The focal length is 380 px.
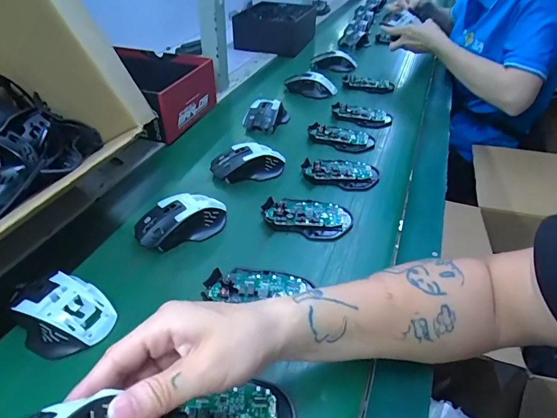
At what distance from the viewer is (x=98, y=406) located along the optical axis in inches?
8.14

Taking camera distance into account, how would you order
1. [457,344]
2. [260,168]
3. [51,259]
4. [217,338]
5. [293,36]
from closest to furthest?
[217,338], [457,344], [51,259], [260,168], [293,36]

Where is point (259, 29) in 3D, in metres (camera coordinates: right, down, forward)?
(-0.054, -0.516, 1.103)

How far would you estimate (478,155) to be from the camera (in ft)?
2.69

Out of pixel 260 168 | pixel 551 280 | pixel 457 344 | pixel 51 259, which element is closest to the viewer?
pixel 551 280

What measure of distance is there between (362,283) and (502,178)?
65.5 cm

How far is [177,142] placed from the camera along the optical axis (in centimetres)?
66.5

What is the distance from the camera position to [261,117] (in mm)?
694

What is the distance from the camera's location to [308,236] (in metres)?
0.48

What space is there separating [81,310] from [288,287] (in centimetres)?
20.6

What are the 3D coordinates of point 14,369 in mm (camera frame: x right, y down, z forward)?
(-235, 143, 346)

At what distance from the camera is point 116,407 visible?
20.7cm

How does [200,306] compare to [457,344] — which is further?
[457,344]

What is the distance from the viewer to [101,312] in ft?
1.24

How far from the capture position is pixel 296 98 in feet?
2.73

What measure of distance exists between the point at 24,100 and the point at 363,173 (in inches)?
18.12

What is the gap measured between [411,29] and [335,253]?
65.2 centimetres

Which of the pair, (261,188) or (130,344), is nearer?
(130,344)

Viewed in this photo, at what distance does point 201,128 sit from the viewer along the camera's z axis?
2.370ft

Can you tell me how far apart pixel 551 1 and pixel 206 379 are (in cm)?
82.5

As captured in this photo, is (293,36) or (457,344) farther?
(293,36)

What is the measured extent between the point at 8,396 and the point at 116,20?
3.147 ft

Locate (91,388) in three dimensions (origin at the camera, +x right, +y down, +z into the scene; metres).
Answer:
(-0.115, 0.110, 0.238)
